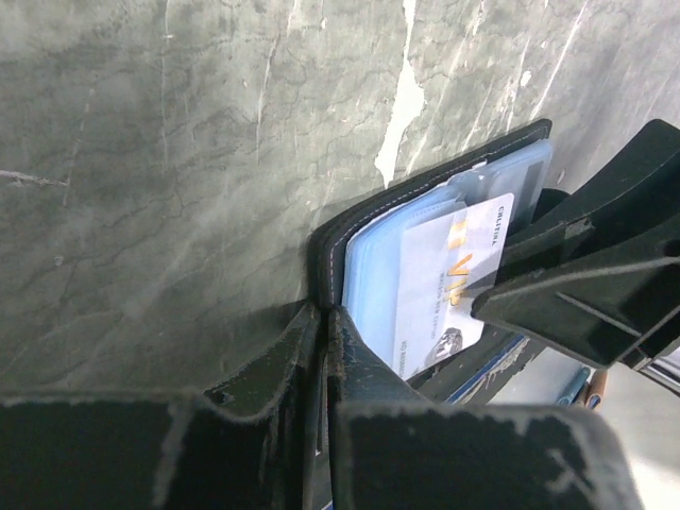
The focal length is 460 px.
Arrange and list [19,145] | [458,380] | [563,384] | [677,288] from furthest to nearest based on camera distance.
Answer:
1. [563,384]
2. [458,380]
3. [677,288]
4. [19,145]

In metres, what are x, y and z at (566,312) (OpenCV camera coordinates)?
(0.099, 0.025, 0.198)

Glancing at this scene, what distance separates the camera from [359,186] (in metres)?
0.144

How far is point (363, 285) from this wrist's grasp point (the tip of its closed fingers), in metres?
0.015

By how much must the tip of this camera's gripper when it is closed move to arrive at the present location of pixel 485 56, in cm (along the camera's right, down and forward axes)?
(5.6, -8.9, 1.4)

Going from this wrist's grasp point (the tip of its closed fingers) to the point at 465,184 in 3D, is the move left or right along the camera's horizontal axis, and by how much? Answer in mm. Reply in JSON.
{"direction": "right", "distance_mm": 53}

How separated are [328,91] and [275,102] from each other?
0.017 meters

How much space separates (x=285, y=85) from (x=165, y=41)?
0.099 feet

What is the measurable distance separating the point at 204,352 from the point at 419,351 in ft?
0.342

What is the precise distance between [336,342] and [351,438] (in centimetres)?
7.5

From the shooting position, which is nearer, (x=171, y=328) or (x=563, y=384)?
(x=171, y=328)

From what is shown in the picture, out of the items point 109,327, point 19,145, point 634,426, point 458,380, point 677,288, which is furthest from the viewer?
point 634,426

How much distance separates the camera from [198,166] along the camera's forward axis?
0.101 metres

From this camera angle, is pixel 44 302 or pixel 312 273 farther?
pixel 312 273

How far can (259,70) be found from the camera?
102mm

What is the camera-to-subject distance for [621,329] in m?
0.203

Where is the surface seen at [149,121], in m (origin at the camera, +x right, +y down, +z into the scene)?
(-0.037, -0.026, 0.089)

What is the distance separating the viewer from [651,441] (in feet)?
3.041

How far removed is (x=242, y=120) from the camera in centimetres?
10.4

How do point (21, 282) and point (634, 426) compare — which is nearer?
point (21, 282)

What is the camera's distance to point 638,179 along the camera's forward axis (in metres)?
0.200

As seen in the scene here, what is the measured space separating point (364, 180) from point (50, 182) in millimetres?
87

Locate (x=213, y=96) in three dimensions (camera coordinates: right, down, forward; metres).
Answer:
(-0.027, -0.033, 0.097)

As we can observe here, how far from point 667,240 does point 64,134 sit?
0.203 m

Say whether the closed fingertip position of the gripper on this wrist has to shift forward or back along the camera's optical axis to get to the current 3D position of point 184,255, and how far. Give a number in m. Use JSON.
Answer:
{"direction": "back", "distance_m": 0.041}

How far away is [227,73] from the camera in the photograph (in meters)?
0.097

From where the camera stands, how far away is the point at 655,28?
11.31 inches
